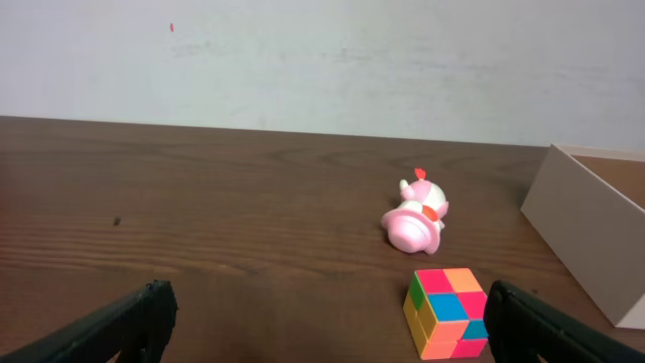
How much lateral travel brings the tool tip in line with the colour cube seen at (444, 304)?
right by 0.091 metres
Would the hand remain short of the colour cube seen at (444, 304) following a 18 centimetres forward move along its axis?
no
